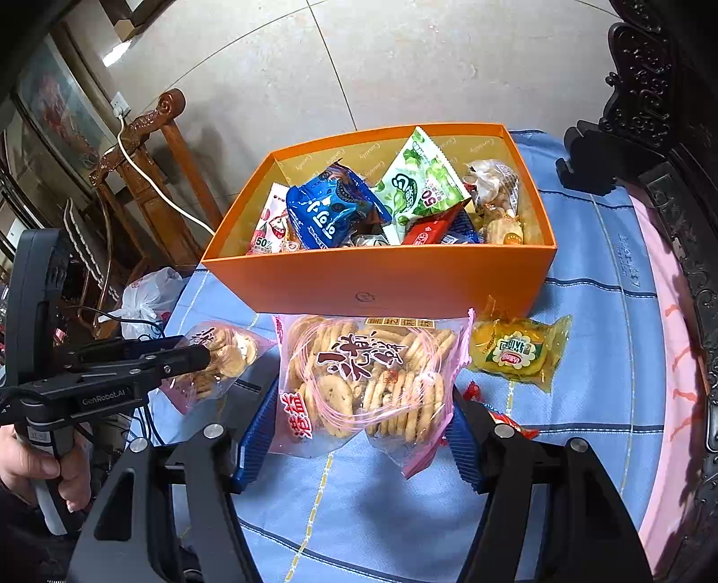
What is the distance between the camera and point (x=214, y=283) in inches? Reply in plain English.
Answer: Its depth is about 16.5 inches.
Looking at this photo, what's the depth of point (x=300, y=382) in inches? Reply in plain English.
Answer: Estimated at 4.1 inches.
What's nearer the camera in this picture, point (x=220, y=277) or point (x=350, y=147)? Reply in plain English.
Answer: I'd say point (x=220, y=277).
From where this photo was taken, how far away is point (x=374, y=188) in inches? Reply in plain English.
Answer: 11.1 inches.
For this image, determine the depth of point (x=538, y=158). (in inches) Reply in plain English.
Answer: It's 14.4 inches away.
